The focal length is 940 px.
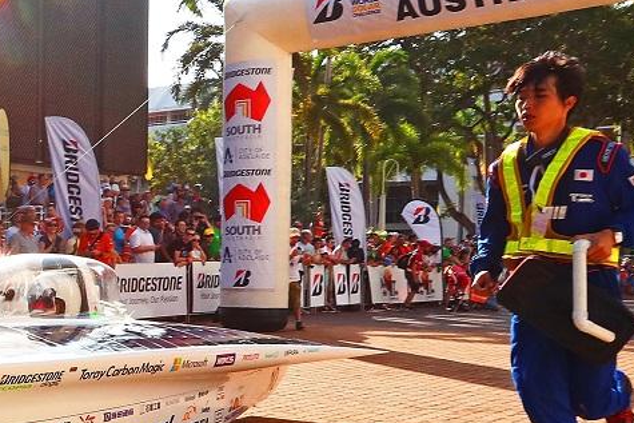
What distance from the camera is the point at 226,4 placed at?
14783 millimetres

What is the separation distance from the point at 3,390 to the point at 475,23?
10.3m

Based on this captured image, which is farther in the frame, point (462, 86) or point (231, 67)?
point (462, 86)

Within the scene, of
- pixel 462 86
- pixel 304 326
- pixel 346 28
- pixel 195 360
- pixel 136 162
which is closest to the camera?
pixel 195 360

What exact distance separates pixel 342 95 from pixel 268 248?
47.9 ft

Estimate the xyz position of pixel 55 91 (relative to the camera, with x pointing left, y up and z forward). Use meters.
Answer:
(11.48, 5.30, 40.47)

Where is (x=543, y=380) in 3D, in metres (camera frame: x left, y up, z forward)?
(-1.10, -0.83, 4.74)

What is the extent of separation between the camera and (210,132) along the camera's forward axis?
2181 inches

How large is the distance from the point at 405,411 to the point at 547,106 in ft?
12.2

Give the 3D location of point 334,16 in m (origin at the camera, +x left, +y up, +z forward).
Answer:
(-0.23, 2.79, 13.70)

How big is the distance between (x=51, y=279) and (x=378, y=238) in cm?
2400

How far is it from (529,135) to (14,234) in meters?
10.3

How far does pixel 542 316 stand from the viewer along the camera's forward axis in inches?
184

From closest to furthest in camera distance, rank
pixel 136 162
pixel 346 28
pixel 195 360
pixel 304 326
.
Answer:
pixel 195 360, pixel 346 28, pixel 304 326, pixel 136 162

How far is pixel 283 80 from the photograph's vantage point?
14.5m

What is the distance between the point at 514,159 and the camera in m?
5.01

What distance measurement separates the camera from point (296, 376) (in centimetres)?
991

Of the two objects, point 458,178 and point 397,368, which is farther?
point 458,178

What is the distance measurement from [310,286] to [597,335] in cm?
1667

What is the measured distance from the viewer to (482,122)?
116ft

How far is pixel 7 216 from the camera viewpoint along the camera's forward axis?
66.2 feet

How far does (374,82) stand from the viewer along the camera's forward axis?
29.9 meters

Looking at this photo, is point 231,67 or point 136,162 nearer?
point 231,67
